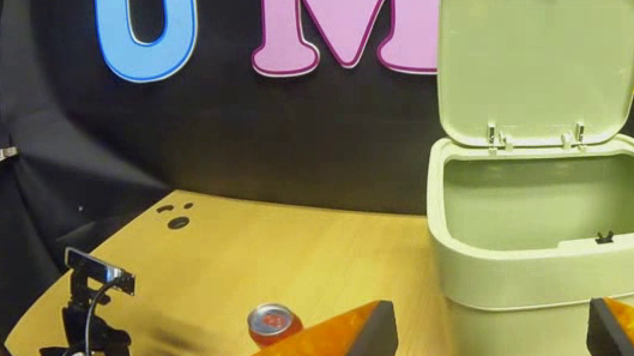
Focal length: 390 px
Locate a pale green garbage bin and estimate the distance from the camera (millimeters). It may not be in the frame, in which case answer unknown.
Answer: [560, 265], 165 mm
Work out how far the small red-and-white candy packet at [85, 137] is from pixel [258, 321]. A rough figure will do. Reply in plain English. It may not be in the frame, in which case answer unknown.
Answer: unknown
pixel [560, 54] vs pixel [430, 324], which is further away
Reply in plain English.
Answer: Pixel [430, 324] is the farther one.
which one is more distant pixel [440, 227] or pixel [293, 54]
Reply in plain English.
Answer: It's pixel [293, 54].
